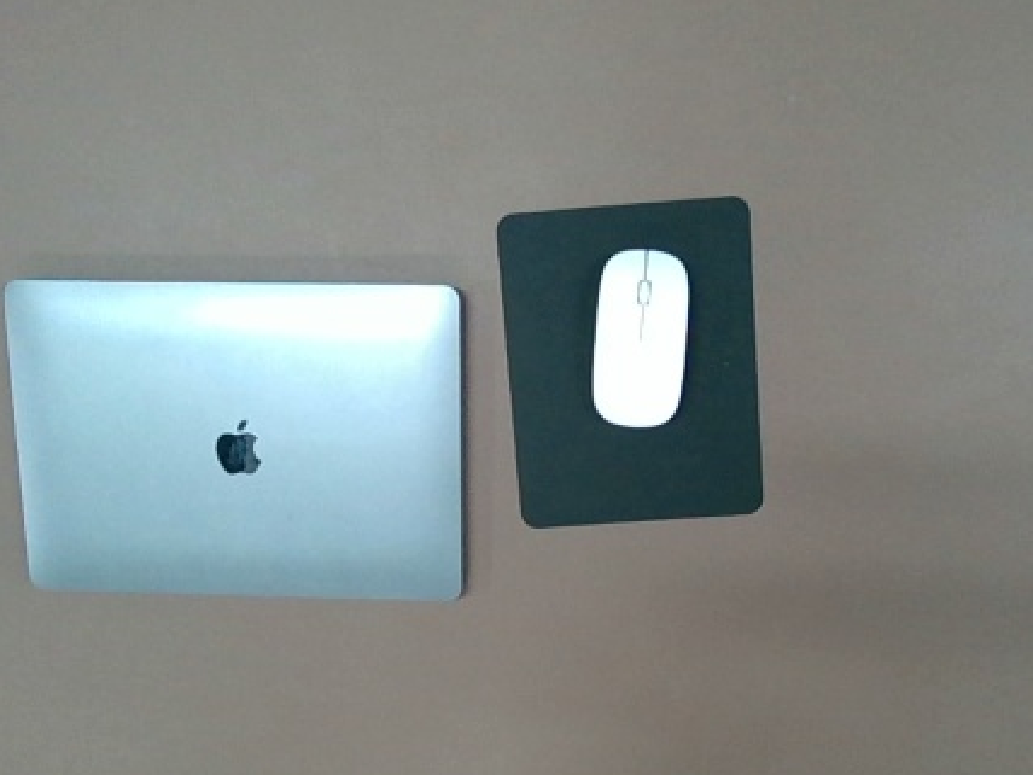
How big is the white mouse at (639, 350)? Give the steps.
True size ≈ 11.2 cm
Opposite edges: (635, 426), (645, 250)
Size in pixels = √((645 - 635)² + (426 - 250)²) = 176 px
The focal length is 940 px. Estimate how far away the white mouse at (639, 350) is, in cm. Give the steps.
Depth = focal length · true size / size in pixels = 940 · 11.2 / 176 = 59.8 cm
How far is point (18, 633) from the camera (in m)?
0.660
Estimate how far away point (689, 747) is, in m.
0.665
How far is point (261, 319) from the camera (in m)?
0.613
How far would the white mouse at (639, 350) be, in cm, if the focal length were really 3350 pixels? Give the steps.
Depth = focal length · true size / size in pixels = 3350 · 11.2 / 176 = 213.2 cm
